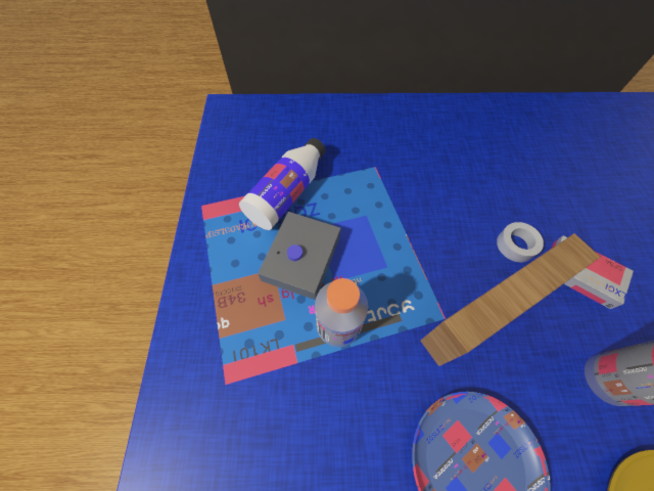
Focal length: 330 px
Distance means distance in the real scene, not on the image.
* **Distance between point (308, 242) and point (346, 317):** 14 centimetres
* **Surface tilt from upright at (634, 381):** 0°
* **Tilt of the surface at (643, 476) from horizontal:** 2°
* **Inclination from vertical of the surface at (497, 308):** 90°
